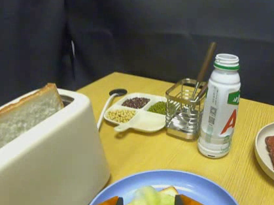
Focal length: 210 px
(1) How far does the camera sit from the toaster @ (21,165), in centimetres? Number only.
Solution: 16.7
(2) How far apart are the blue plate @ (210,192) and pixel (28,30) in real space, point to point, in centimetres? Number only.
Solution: 85.1
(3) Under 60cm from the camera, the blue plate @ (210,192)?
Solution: Yes
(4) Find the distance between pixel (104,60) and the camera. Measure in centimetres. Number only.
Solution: 82.4
